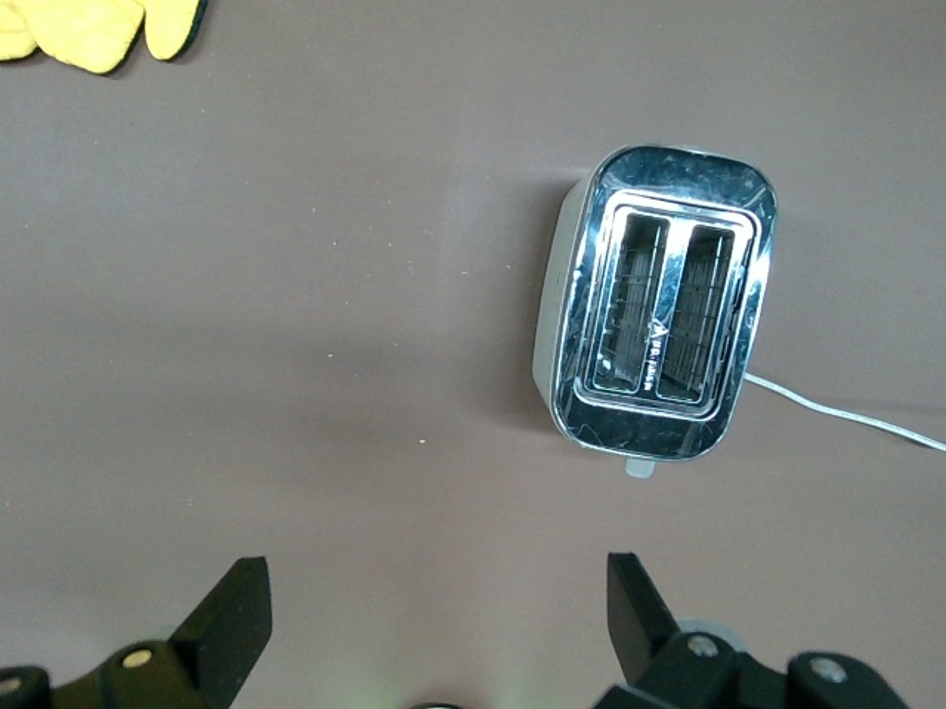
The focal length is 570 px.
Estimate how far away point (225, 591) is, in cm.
12.9
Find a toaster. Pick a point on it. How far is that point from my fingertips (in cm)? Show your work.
Where the fingertips would meet: at (438, 565), depth ~ 16.4 cm
Toaster: at (658, 318), depth ~ 45.2 cm
Ahead = object depth - fingertip depth = 45.2 - 16.4 = 28.8 cm
Right of the fingertips ~ 15.4 cm
Down from the fingertips ~ -9.0 cm
Distance = sqrt(ahead**2 + right**2 + down**2) = sqrt(28.8**2 + 15.4**2 + (-9.0)**2) = 33.9 cm
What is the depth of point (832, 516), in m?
0.661
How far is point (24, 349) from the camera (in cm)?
63.9
